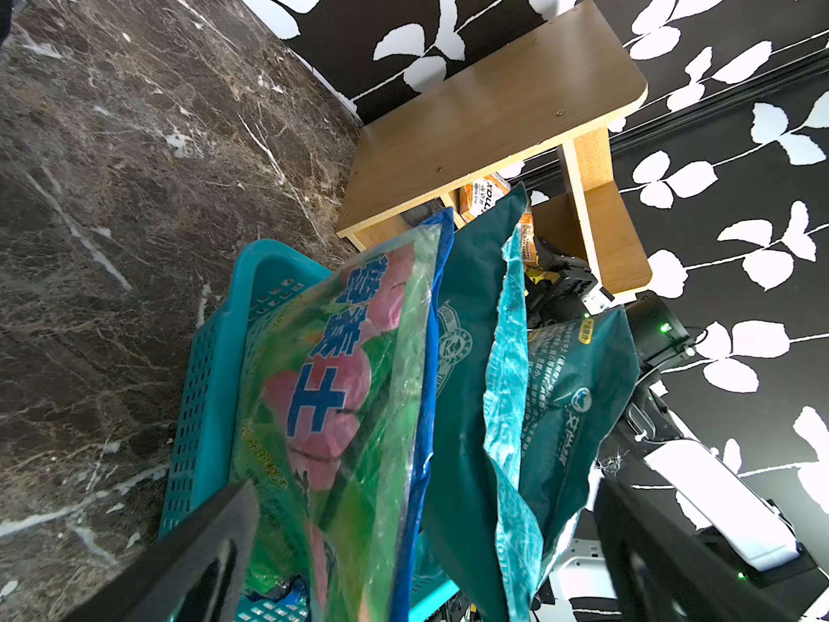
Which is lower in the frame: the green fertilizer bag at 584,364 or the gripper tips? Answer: the gripper tips
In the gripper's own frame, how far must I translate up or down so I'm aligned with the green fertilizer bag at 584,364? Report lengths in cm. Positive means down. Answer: 2.8
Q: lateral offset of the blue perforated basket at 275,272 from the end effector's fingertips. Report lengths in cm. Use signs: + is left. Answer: 10.7
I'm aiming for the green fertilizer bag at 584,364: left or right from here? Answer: right
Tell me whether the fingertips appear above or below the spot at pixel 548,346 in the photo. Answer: below
